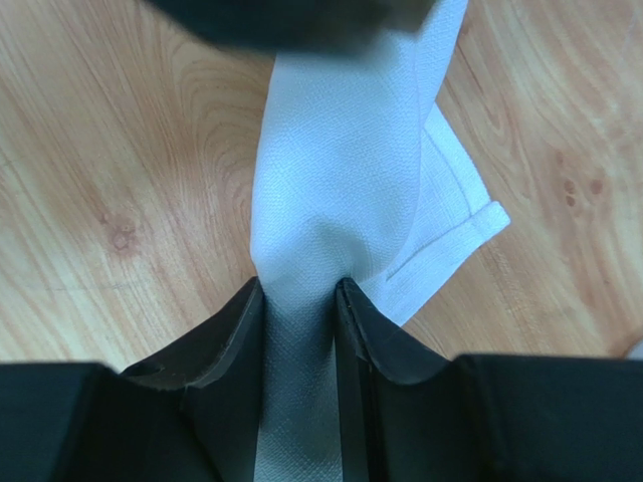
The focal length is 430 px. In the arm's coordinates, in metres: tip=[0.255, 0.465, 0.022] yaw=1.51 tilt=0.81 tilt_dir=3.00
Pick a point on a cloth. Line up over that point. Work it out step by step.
Cloth: at (374, 211)
Spot straight below the gripper: (297, 289)
Gap right in the picture ≈ 0.023 m
Gap up in the picture ≈ 0.026 m
Picture right, in the arm's axes = (cos(yaw), sin(yaw)) = (cos(1.51), sin(1.51)) = (0.061, 0.998)
Picture up, in the arm's axes = (-sin(yaw), cos(yaw)) = (-0.998, 0.061)
Move = gap right × picture right + gap up × picture up = 0.023 × (0.061, 0.998) + 0.026 × (-0.998, 0.061) = (-0.025, 0.025) m
Goal = tip + move = (0.255, 0.465) + (-0.025, 0.025) = (0.230, 0.490) m
Distance to move = √((-0.025)² + 0.025²) = 0.035 m
Lined up to begin with (within 0.02 m)? 0.035 ≥ 0.02, so no
